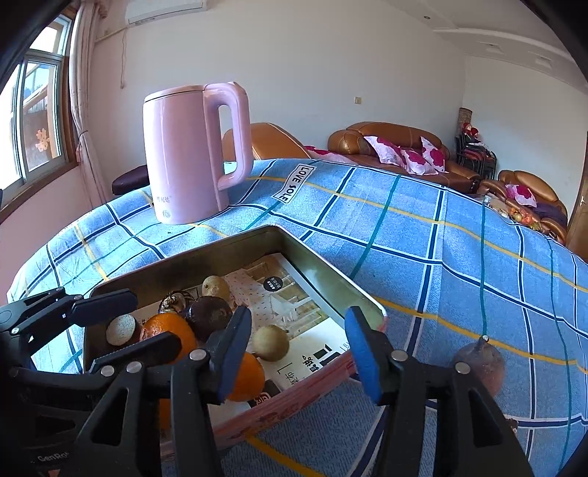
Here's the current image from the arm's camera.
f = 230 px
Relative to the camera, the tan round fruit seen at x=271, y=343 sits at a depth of 5.7 inches.
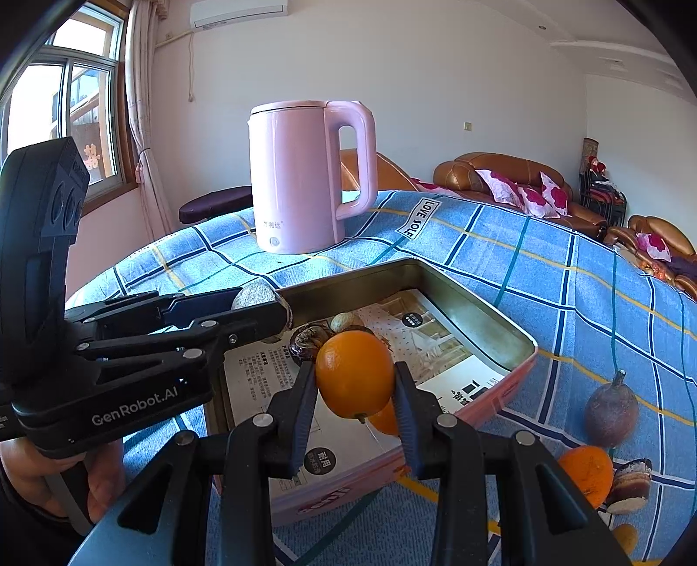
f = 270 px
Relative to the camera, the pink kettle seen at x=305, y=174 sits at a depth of 12.5 inches.
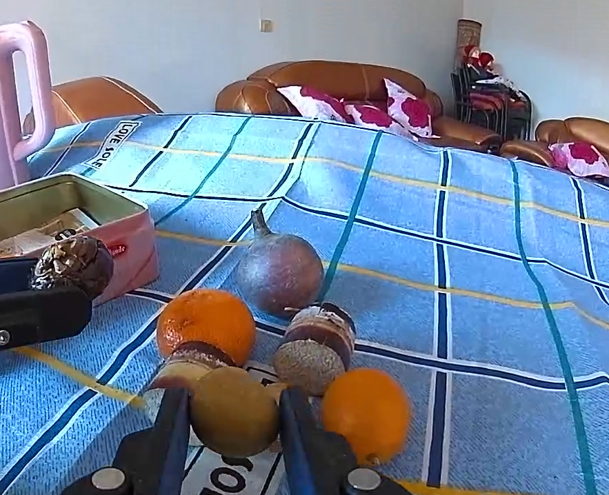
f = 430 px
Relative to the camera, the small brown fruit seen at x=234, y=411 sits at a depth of 4.1 inches.
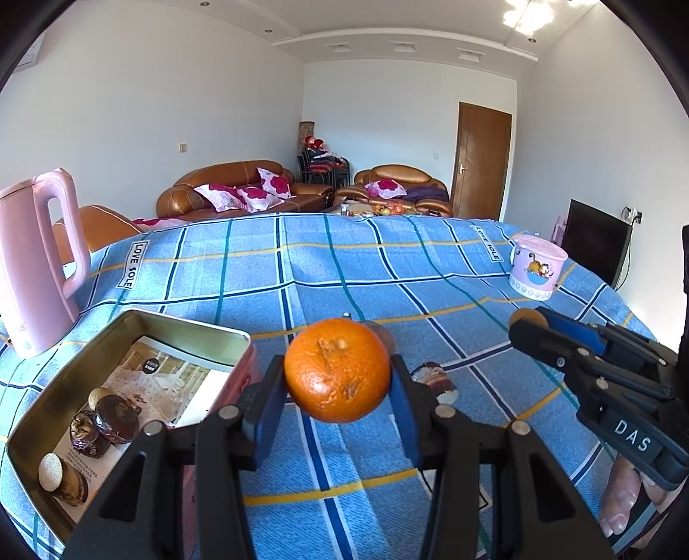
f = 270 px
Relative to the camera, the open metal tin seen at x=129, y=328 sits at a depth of 7.8 inches.
